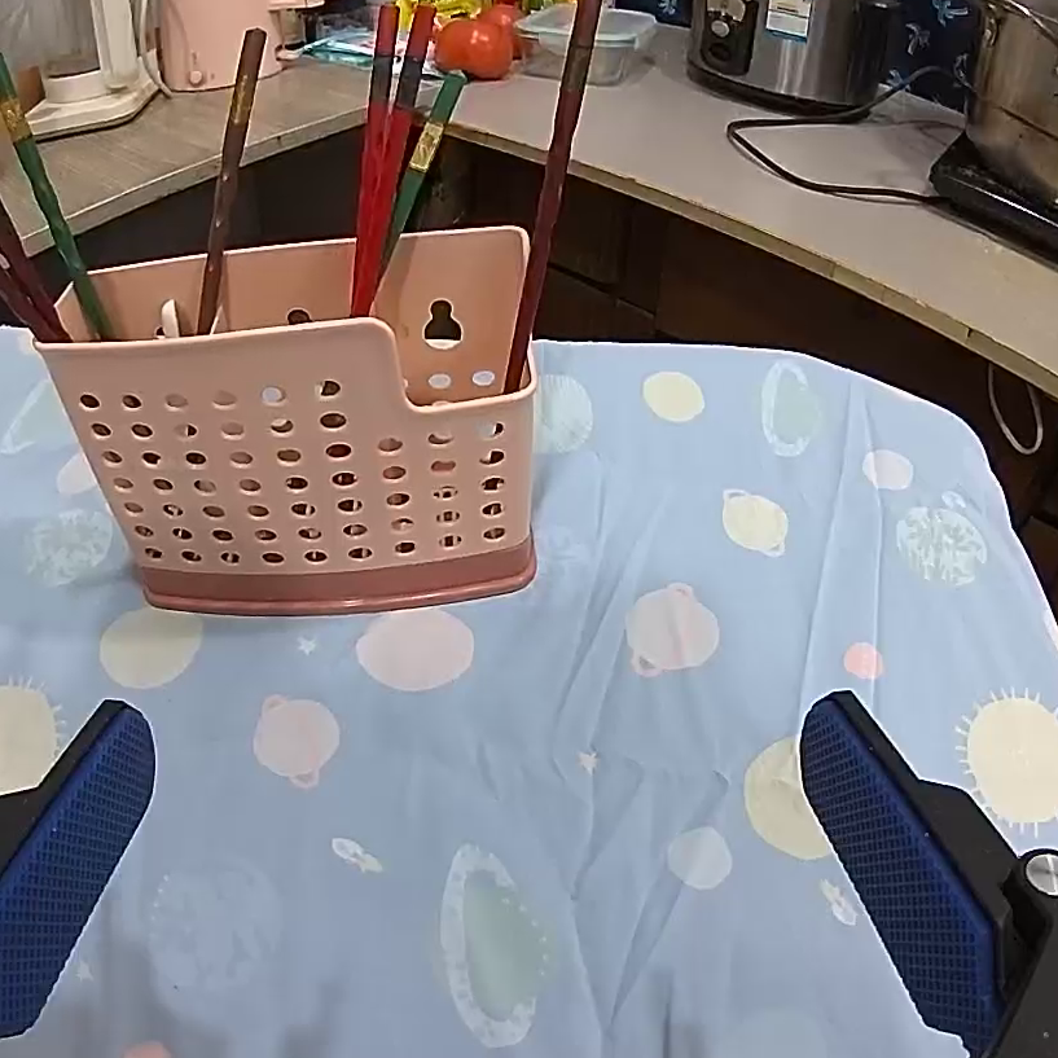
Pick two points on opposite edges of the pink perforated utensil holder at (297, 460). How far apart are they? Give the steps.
Physical size ~ 15.8 cm
Edges: (277, 246), (309, 613)
Size in pixels = sqrt((309 - 277)**2 + (613 - 246)**2) = 368 px
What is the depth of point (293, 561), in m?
0.333
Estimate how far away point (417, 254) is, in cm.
30.6
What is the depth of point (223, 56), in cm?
76.9
